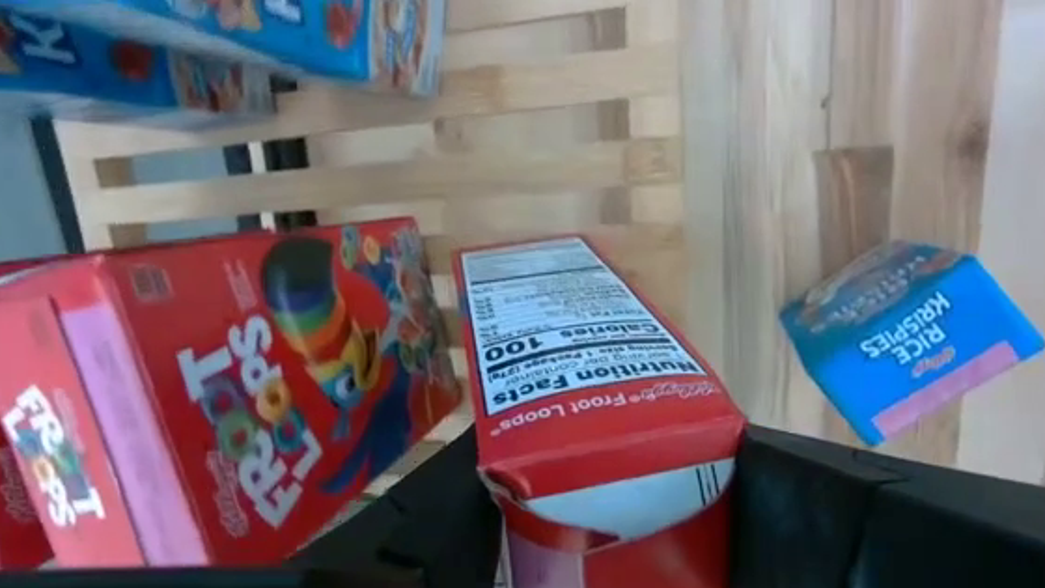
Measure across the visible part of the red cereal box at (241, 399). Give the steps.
Physical size ≈ 12.8 cm
Endpoints: (7, 432), (453, 371)
Apparent size = sqrt((453 - 7)^2 + (432 - 371)^2) = 450 px
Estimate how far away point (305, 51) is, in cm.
13.9
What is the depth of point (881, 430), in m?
0.239
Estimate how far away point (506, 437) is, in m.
0.082
